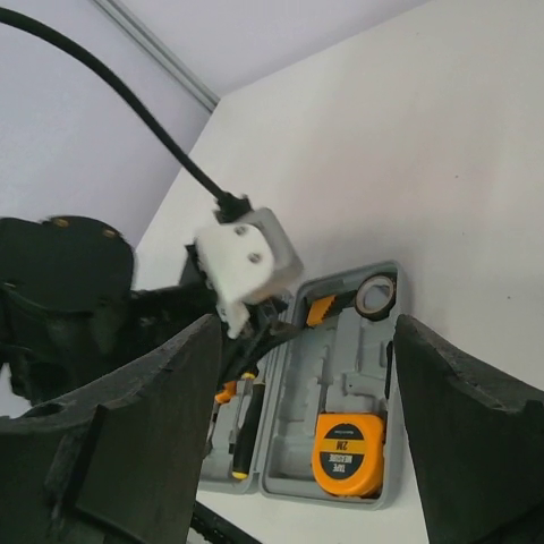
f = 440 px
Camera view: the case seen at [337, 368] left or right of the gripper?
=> Right
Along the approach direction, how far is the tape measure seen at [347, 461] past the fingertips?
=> 1.1 cm
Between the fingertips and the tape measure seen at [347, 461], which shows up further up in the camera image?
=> The fingertips
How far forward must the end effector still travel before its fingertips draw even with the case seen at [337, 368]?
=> 9.0 cm
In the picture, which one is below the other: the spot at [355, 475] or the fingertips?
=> The spot at [355, 475]
